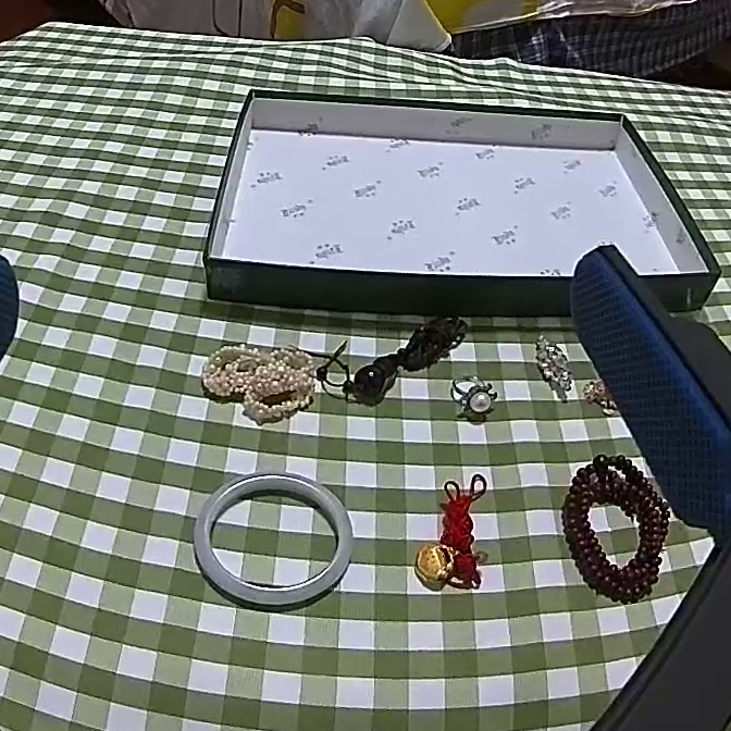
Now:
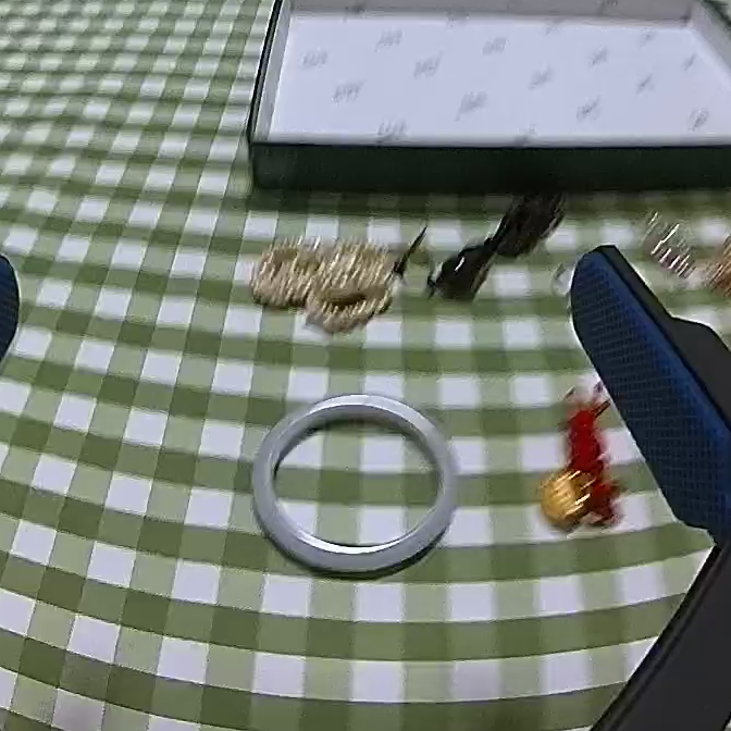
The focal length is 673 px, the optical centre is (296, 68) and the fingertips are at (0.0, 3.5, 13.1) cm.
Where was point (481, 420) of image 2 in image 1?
[376, 498]
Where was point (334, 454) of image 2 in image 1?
[258, 517]
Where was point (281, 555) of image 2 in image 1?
[214, 589]
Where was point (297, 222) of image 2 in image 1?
[242, 328]
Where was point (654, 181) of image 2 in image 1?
[550, 307]
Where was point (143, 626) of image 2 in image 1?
[107, 636]
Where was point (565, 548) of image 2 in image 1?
[433, 601]
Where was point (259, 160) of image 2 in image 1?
[214, 273]
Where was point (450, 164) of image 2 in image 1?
[375, 286]
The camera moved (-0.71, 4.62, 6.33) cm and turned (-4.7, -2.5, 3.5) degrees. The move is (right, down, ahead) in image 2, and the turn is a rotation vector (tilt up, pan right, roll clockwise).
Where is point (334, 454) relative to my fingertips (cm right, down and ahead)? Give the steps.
In image 1: (258, 517)
Lens distortion: too large to triangulate
Depth by eye ≈ 20.9 cm
Right of the camera ≈ 1.3 cm
Down from the camera ≈ 13.6 cm
Offset = (right, down, depth) - fingertips = (1.3, 13.6, 20.9) - (0.0, 3.5, 13.1) = (1.3, 10.1, 7.8) cm
Between the fingers? no
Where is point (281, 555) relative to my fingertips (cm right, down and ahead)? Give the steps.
In image 1: (214, 589)
Lens distortion: too large to triangulate
Depth by eye ≈ 17.5 cm
Right of the camera ≈ -0.5 cm
Down from the camera ≈ 15.7 cm
Offset = (right, down, depth) - fingertips = (-0.5, 15.7, 17.5) - (0.0, 3.5, 13.1) = (-0.5, 12.2, 4.4) cm
Between the fingers? no
